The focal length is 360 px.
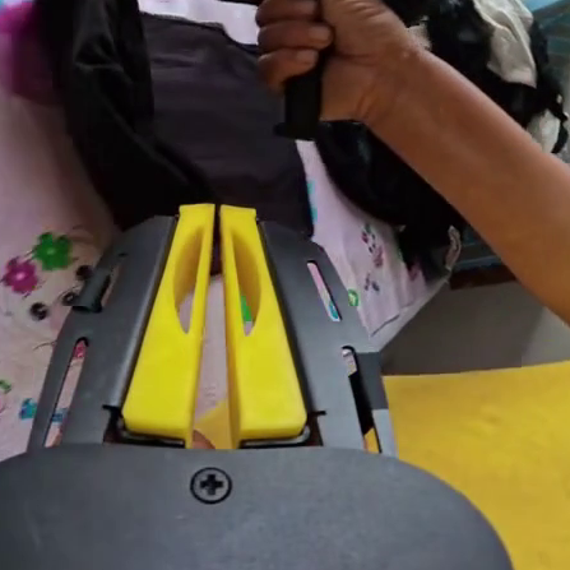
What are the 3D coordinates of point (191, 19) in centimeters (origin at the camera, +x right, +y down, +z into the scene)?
(-12.2, -38.9, 42.0)

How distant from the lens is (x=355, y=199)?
32.73 inches

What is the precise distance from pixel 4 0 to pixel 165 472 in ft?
1.346

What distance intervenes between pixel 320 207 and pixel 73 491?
2.187 feet

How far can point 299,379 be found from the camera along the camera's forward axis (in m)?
0.079

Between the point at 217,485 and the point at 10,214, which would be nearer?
the point at 217,485

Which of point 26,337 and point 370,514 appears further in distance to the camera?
point 26,337

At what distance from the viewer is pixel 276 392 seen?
0.246 ft

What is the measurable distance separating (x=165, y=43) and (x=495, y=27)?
0.908 meters

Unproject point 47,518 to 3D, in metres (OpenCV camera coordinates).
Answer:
(-0.033, 0.039, 0.042)

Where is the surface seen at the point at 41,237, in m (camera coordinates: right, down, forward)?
(-0.204, -0.034, 0.253)

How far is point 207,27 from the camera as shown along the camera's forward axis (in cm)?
43.5

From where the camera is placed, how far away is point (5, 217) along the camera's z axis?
0.226 metres

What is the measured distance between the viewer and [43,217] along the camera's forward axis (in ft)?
0.836

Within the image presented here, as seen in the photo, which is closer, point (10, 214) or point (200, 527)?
point (200, 527)

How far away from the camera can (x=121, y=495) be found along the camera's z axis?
1.90 inches

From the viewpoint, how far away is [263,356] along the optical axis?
0.080 m

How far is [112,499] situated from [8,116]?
322 mm

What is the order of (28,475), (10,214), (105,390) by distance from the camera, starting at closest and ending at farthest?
(28,475), (105,390), (10,214)

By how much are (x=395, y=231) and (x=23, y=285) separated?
101.0cm

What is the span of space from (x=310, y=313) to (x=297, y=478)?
0.139ft

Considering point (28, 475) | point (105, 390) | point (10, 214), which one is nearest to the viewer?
point (28, 475)

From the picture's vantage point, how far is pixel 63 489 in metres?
0.046
